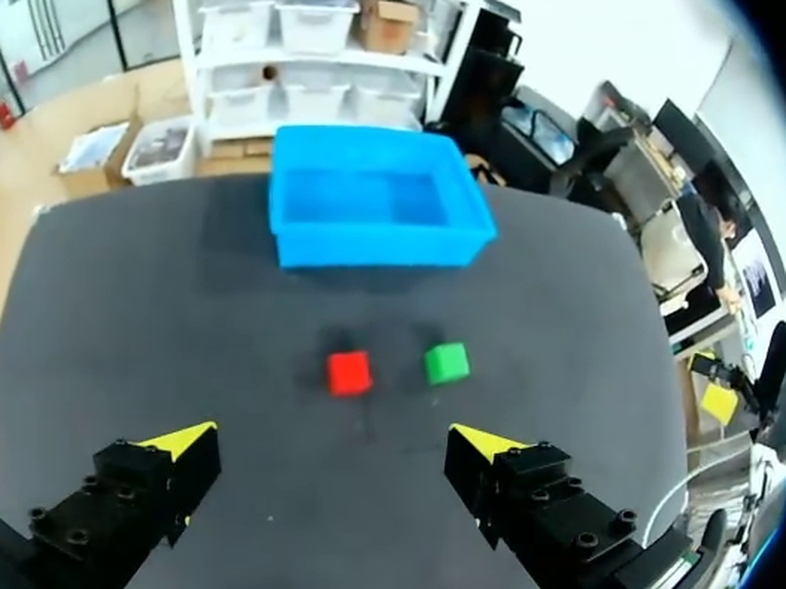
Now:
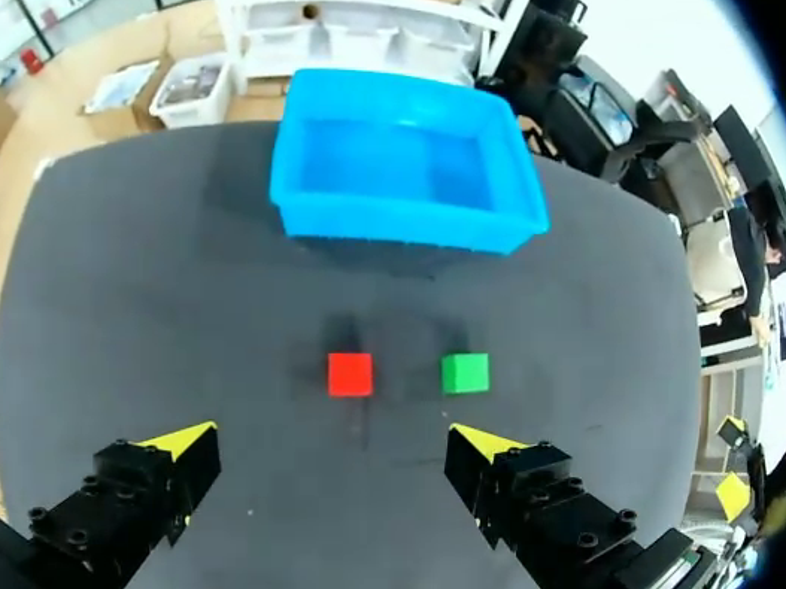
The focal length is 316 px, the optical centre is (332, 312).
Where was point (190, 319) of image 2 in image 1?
[196, 342]
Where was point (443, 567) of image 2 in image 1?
[465, 553]
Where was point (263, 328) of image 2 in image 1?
[265, 345]
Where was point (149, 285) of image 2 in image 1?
[155, 314]
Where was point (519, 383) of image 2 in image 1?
[497, 371]
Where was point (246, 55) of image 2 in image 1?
[210, 118]
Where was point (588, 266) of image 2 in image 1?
[541, 267]
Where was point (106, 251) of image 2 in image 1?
[109, 286]
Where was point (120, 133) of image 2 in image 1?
[96, 191]
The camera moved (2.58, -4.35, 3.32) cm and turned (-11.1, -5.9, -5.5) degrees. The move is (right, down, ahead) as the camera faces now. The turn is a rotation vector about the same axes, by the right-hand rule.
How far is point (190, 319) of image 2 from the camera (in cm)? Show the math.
Same point in image 1: (196, 342)
Lens distortion: too large to triangulate
Depth by eye ≈ 25.4 cm
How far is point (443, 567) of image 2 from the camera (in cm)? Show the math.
Same point in image 1: (465, 553)
Lens distortion: too large to triangulate
Depth by eye ≈ 21.6 cm
